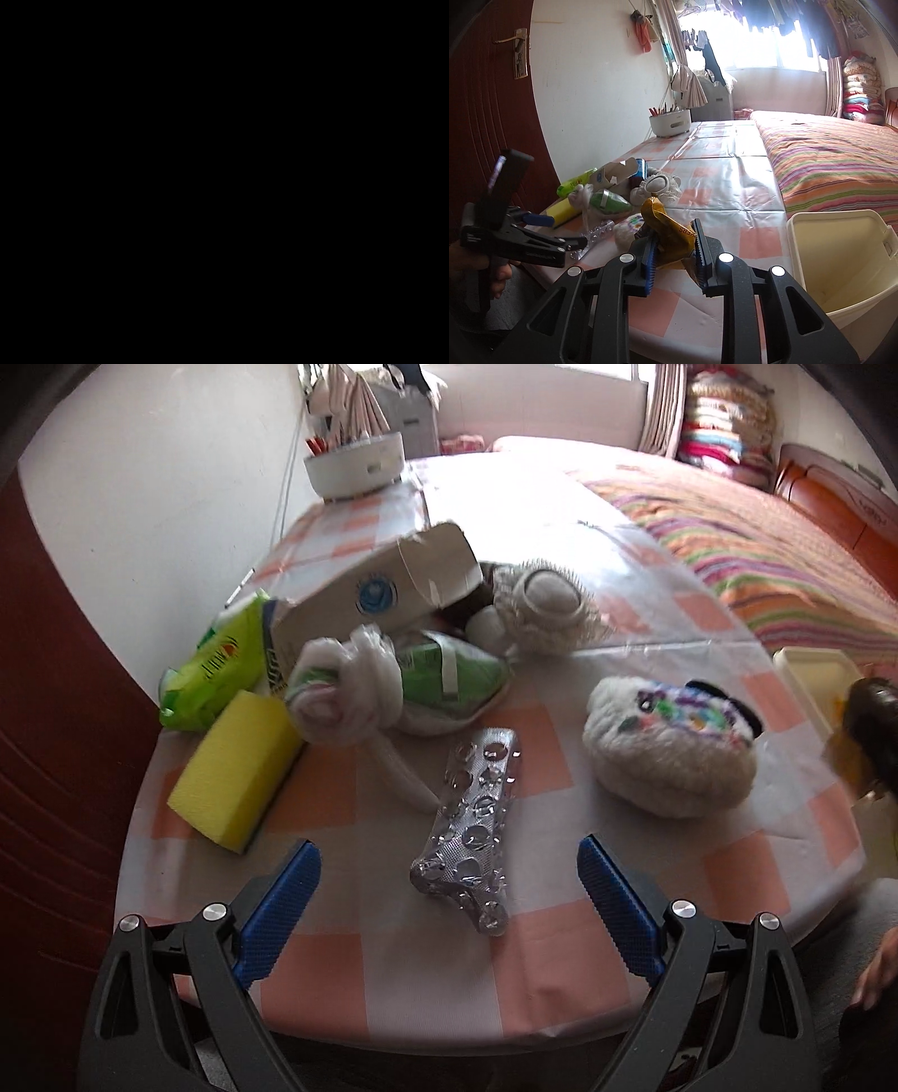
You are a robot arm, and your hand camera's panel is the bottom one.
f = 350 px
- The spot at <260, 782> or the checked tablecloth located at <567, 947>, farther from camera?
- I'd go with the spot at <260, 782>.
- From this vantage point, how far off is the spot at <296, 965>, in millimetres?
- About 127 mm from the camera.
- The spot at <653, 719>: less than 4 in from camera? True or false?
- false
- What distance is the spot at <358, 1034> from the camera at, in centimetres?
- Approximately 10.7 cm.
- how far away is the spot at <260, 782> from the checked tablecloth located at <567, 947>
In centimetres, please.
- Straight line: 17.0 cm.
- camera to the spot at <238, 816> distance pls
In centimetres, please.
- Its depth is about 15.0 cm.
